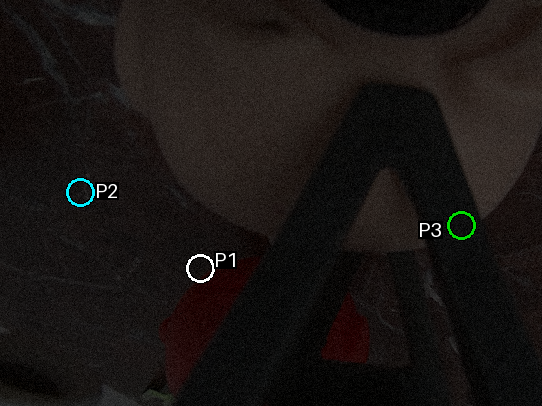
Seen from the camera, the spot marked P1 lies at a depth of 13in.
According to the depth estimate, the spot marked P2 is 13in from the camera.
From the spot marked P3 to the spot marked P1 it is 11in.
